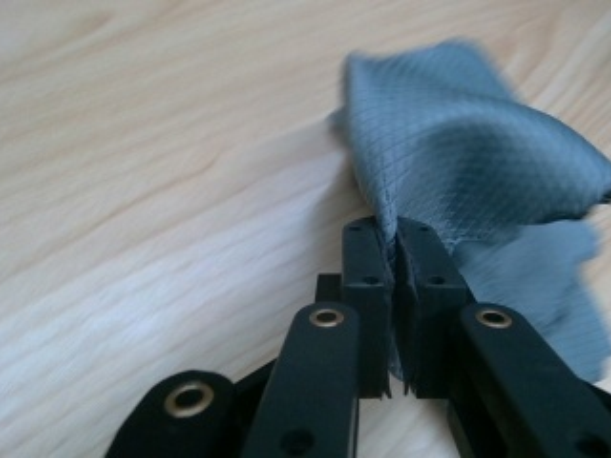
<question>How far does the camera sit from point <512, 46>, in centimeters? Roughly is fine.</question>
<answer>Approximately 22 centimeters</answer>
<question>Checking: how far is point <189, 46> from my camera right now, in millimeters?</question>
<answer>Approximately 191 millimeters</answer>
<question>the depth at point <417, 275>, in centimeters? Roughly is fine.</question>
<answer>Approximately 8 centimeters</answer>
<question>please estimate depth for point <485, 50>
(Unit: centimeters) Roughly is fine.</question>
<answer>Approximately 22 centimeters</answer>
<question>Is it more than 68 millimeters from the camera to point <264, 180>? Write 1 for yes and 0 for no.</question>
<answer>1</answer>
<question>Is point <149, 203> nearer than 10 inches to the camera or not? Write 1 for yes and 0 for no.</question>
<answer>1</answer>
